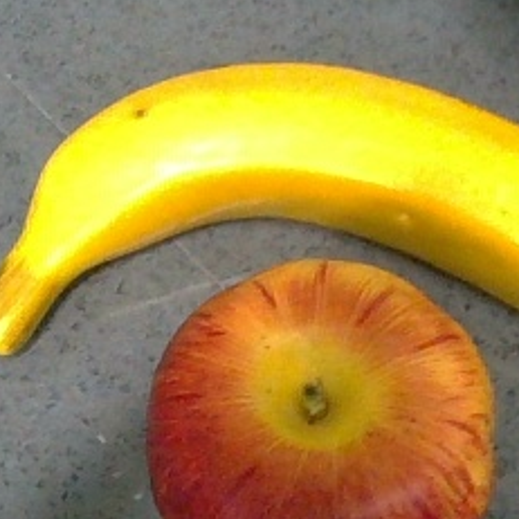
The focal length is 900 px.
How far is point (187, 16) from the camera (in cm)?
30.1
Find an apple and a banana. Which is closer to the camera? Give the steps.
Apple: pixel (322, 405), depth ≈ 15.9 cm
Banana: pixel (394, 162), depth ≈ 21.5 cm
Depths: 15.9 < 21.5
Closer: apple
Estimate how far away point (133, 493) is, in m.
0.22
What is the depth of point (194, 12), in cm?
30.2
